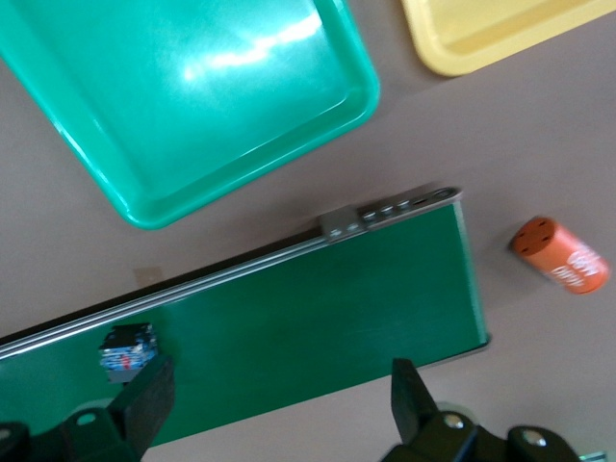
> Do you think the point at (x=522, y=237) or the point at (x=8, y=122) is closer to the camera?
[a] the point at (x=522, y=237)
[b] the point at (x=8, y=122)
[b] the point at (x=8, y=122)
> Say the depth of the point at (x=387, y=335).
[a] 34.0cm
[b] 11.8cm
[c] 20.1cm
[a] 34.0cm
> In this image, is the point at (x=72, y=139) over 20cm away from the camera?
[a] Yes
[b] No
[a] Yes
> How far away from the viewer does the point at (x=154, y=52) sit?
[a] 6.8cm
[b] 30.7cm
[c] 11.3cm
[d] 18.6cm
[b] 30.7cm
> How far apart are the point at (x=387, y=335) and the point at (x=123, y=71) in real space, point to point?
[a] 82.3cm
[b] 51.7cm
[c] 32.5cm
[c] 32.5cm
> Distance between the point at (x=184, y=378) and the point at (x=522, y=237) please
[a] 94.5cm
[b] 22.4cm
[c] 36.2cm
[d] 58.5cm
[c] 36.2cm
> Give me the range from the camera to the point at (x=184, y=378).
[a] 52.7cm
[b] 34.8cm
[b] 34.8cm
